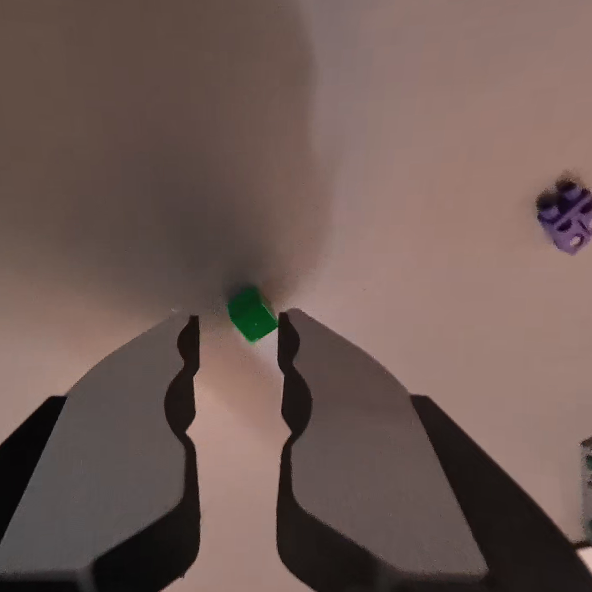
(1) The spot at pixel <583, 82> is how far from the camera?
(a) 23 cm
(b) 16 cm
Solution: (b)
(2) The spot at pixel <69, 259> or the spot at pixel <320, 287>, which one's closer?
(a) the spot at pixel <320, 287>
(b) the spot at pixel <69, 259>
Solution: (b)
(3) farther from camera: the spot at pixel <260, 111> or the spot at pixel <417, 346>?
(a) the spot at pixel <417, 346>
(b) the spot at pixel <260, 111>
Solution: (a)
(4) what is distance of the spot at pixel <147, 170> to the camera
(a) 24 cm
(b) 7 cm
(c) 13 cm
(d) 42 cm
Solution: (c)
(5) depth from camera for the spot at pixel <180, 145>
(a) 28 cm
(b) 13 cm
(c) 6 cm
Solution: (b)
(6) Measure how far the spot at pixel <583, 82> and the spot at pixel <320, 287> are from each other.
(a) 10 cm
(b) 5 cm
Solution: (a)
